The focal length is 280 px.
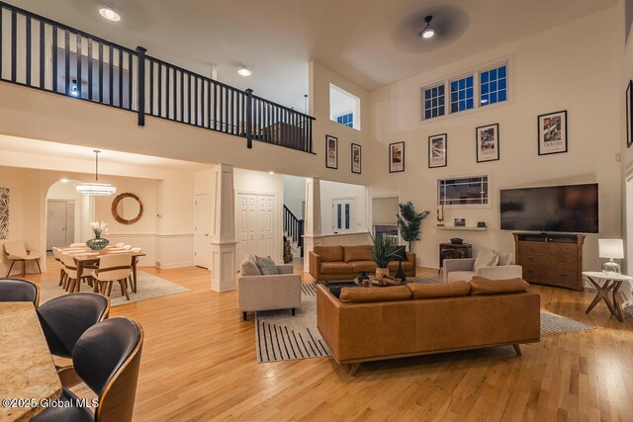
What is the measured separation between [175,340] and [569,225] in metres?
6.96

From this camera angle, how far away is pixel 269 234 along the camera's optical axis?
7891 mm

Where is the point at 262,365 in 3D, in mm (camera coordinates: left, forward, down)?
(525, 2742, 1502)

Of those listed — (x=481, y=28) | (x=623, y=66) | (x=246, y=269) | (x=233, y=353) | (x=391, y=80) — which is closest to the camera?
(x=233, y=353)

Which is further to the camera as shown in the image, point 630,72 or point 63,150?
point 63,150

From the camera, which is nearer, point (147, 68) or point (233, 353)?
point (233, 353)

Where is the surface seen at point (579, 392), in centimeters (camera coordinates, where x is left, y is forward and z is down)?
(-214, 229, 148)

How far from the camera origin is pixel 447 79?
24.1 feet

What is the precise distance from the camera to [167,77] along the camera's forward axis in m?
4.61

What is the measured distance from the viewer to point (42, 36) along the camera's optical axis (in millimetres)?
3363

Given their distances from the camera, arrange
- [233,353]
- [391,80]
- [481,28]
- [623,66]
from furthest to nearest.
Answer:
[391,80]
[481,28]
[623,66]
[233,353]

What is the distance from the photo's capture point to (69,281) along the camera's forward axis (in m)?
5.32

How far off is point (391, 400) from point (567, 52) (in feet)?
24.3

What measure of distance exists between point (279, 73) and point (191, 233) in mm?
5029

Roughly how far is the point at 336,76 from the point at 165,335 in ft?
23.6

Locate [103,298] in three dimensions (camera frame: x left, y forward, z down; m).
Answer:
(1.32, 1.74, 0.55)

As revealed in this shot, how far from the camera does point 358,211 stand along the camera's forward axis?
30.6 ft

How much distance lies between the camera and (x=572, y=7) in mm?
5266

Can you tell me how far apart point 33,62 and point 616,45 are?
11329mm

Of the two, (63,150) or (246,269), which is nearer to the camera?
(246,269)

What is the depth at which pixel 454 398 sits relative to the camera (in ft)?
7.33

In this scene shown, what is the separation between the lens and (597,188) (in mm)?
5168

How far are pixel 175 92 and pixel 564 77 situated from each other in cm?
748
